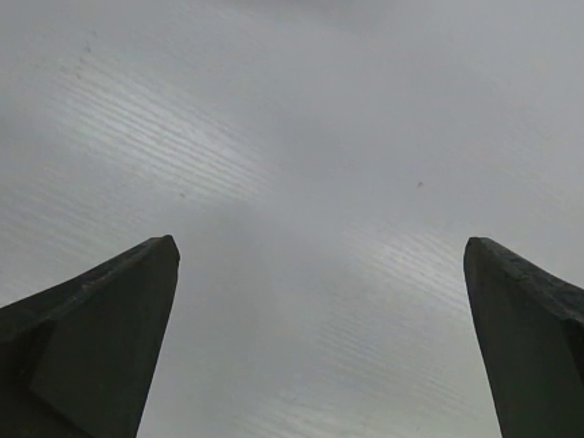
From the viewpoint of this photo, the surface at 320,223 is 29 centimetres away.
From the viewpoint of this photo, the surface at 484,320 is 13 centimetres away.
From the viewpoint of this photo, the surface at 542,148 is 30 centimetres away.
